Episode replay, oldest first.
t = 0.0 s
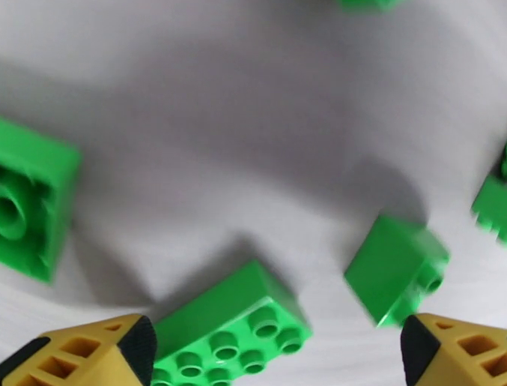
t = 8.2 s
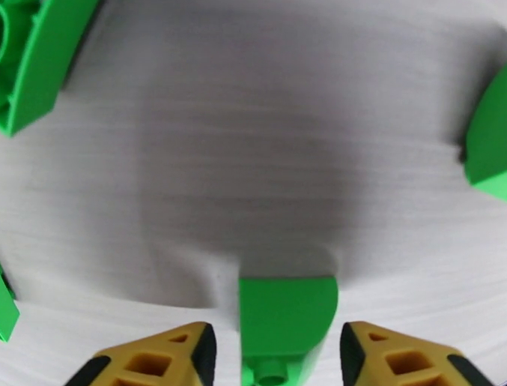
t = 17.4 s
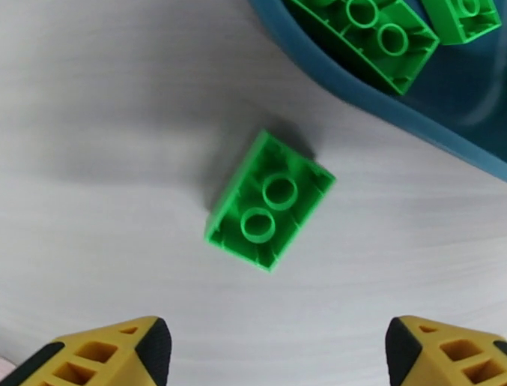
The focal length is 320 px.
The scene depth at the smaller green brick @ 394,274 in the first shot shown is 0.099 m.
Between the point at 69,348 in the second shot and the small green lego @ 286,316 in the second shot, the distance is 0.109 m.
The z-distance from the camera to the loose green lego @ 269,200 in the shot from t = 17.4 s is 0.117 m.
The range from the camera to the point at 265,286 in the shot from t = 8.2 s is 0.091 m.
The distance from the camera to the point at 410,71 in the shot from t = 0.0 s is 0.087 m.
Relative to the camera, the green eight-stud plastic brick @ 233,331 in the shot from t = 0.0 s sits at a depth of 0.091 m.
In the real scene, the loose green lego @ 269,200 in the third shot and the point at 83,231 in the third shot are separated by 0.094 m, point to point.
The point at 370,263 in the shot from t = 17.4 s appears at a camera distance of 0.158 m.
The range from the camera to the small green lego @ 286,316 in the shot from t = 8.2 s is 0.082 m.
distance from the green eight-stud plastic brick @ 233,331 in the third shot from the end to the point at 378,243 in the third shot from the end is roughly 0.060 m
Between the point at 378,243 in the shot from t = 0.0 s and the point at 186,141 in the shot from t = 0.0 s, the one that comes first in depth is the point at 186,141 in the shot from t = 0.0 s.
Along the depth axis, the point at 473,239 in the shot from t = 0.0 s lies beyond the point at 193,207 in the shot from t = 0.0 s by 0.049 m.
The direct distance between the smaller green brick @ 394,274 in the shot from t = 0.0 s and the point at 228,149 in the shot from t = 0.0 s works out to 0.070 m.
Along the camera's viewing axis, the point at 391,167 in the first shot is 0.102 m out.
